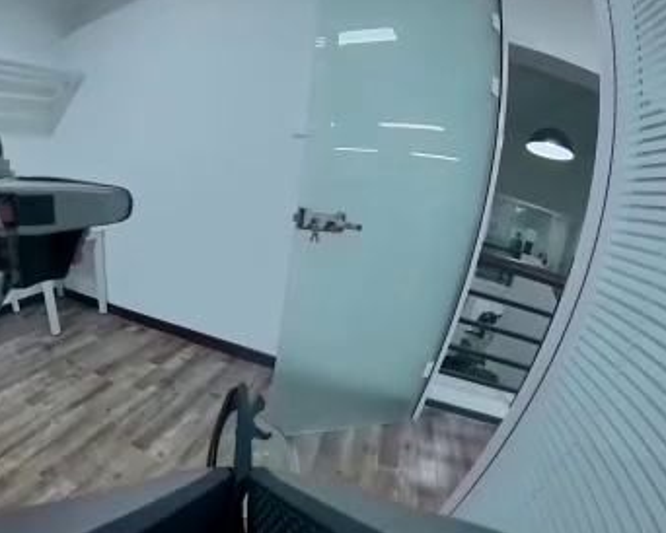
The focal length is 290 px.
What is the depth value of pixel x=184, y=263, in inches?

Pixel x=184, y=263 sits about 72.8 in away.

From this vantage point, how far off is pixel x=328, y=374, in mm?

Its depth is about 1264 mm.

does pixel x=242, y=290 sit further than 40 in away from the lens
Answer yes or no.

yes

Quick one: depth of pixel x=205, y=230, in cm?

It's roughly 177.8 cm from the lens.

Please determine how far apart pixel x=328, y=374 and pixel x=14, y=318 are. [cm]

It comes to 264.6 cm.

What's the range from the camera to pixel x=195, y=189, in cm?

I'd say 173.7 cm.

